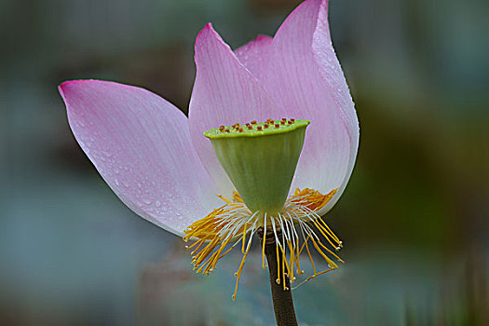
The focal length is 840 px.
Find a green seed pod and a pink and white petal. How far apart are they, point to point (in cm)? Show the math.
Green seed pod: pixel (260, 159), depth ≈ 31.9 cm
Pink and white petal: pixel (221, 99), depth ≈ 35.6 cm
Difference across the image ≈ 3.0 cm
Depth difference = 35.6 − 31.9 = 3.7 cm
Straight-line distance = √(difference across the image² + depth difference²) = √(3.0² + 3.7²) = 4.8 cm
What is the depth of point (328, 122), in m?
0.34
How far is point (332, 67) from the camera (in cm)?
31.9
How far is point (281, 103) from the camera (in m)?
0.35
